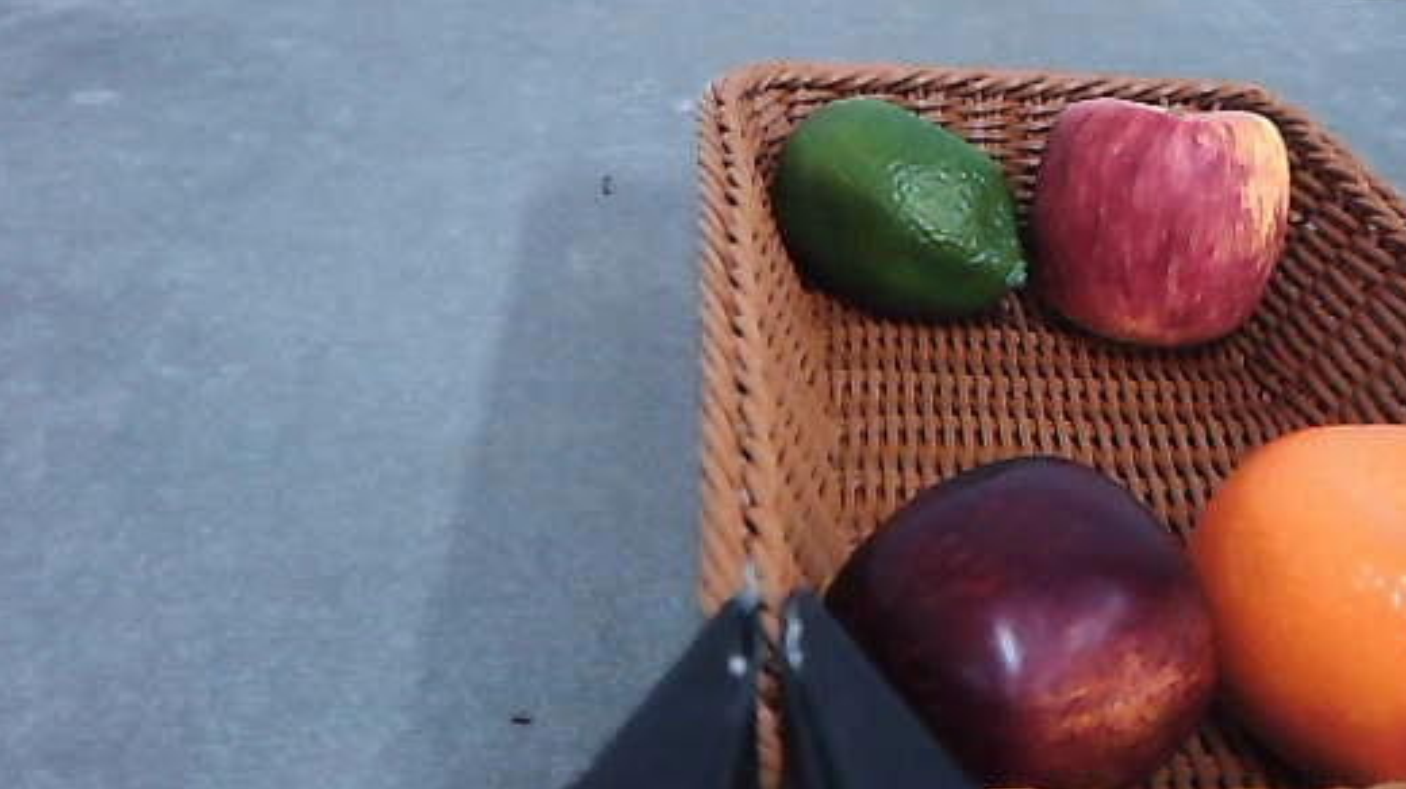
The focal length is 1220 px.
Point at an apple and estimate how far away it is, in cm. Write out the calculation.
Location: (1158, 222)
Edges: (1034, 213), (1282, 235)
Span in the image = √((1282 − 1034)² + (235 − 213)²) = 249 px
Physical span ≈ 6.7 cm
Depth = focal length × physical span ÷ span in the image = 1220 × 6.7 ÷ 249 = 32.8 cm
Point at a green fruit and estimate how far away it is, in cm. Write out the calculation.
Location: (893, 209)
Edges: (781, 157), (1023, 278)
Span in the image = √((1023 − 781)² + (278 − 157)²) = 271 px
Physical span ≈ 8.0 cm
Depth = focal length × physical span ÷ span in the image = 1220 × 8.0 ÷ 271 = 36.0 cm
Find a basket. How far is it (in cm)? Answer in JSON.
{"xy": [839, 412], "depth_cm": 33.6}
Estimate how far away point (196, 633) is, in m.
0.27
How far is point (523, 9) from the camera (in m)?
0.62
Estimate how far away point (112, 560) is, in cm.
28.6
